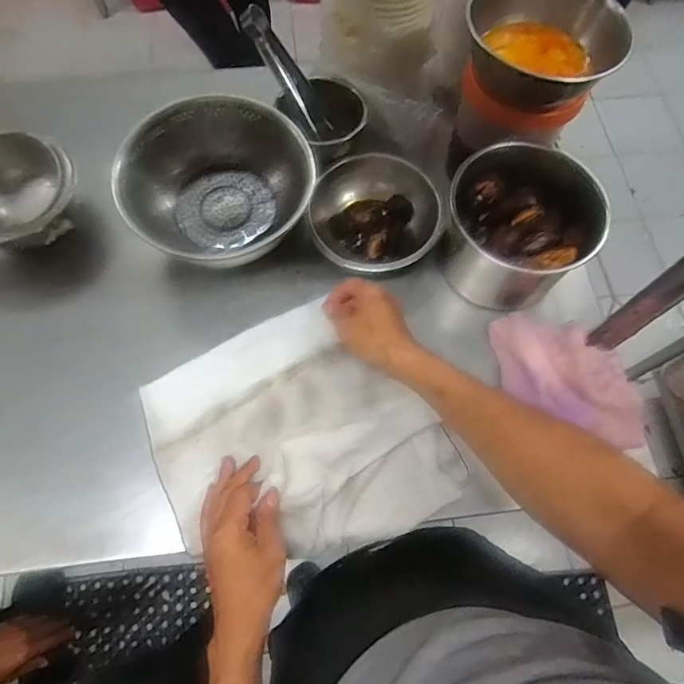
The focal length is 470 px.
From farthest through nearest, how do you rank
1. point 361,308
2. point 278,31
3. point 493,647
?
point 278,31
point 361,308
point 493,647

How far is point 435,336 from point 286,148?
0.299 meters

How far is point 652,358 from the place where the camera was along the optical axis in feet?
4.356

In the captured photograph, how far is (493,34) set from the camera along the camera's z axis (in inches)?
20.93

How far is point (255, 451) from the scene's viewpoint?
1.757 feet

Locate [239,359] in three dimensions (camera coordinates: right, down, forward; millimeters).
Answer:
(-125, 21, 576)

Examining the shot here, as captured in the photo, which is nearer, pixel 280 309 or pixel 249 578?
pixel 249 578

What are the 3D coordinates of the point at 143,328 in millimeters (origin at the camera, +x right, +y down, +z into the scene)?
(-255, -18, 608)

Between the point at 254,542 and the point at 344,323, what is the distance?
237 millimetres

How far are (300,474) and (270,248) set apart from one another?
0.260 metres

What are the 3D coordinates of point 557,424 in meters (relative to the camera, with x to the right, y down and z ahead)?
(0.174, 0.067, 0.381)

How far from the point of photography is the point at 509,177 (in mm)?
588

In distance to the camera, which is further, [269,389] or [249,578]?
[269,389]

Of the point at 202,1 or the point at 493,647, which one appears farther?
the point at 202,1

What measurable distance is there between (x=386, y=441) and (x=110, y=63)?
7.436ft

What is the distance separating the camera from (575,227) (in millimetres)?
555

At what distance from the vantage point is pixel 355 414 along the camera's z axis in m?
0.550

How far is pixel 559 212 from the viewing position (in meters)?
0.565

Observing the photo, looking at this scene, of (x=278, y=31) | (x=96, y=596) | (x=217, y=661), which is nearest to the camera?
(x=217, y=661)

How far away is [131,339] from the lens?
0.603 m

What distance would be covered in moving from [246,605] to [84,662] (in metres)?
1.078

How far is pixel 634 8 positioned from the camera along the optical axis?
73.92 inches

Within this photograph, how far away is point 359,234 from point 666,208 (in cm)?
155.9
